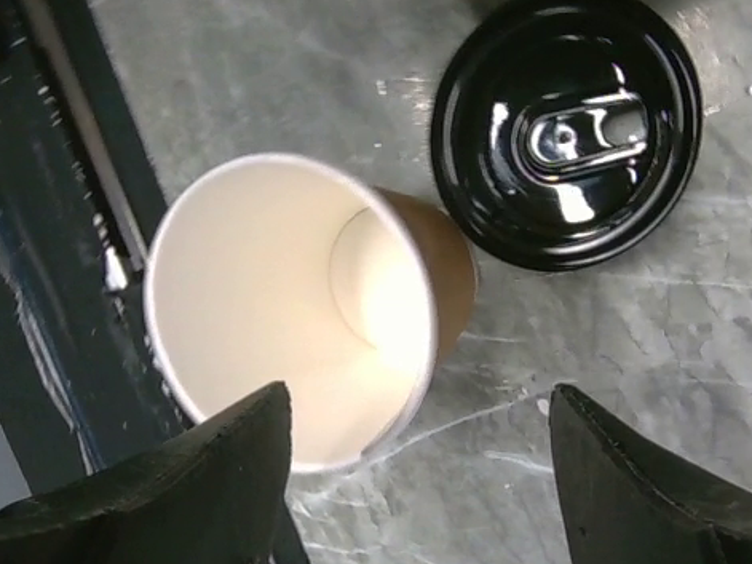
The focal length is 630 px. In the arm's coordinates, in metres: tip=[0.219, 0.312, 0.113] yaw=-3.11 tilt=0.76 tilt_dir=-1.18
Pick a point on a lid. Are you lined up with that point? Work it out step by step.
Lid: at (567, 119)
Going straight down, the gripper lands at: (442, 379)
Offset right in the picture ≈ 0.019 m
Offset up in the picture ≈ 0.073 m
Picture right, in the arm's axes = (cos(yaw), sin(yaw)) = (cos(-3.11), sin(-3.11)) = (-1.000, -0.032)
Picture up, in the arm's axes = (-sin(yaw), cos(yaw)) = (0.032, -1.000)
Move = offset right * picture right + offset up * picture up = 0.019 * (-1.000, -0.032) + 0.073 * (0.032, -1.000) = (-0.017, -0.074) m
Goal = tip + move = (0.219, 0.312) + (-0.017, -0.074) = (0.202, 0.238) m
Length of the move = sqrt((-0.017)^2 + (-0.074)^2) = 0.076 m
Lined up (within 0.02 m)? 0.076 >= 0.02, so no
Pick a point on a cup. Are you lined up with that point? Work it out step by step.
Cup: at (300, 275)
Going straight down, the gripper lands at: (442, 379)
Offset right in the picture ≈ -0.075 m
Offset up in the picture ≈ 0.018 m
Picture right, in the arm's axes = (cos(yaw), sin(yaw)) = (cos(-3.11), sin(-3.11)) = (-1.000, -0.032)
Picture up, in the arm's axes = (-sin(yaw), cos(yaw)) = (0.032, -1.000)
Move = offset right * picture right + offset up * picture up = -0.075 * (-1.000, -0.032) + 0.018 * (0.032, -1.000) = (0.076, -0.016) m
Goal = tip + move = (0.219, 0.312) + (0.076, -0.016) = (0.295, 0.296) m
Length of the move = sqrt(0.076^2 + (-0.016)^2) = 0.078 m
Lined up (within 0.02 m)? 0.078 >= 0.02, so no
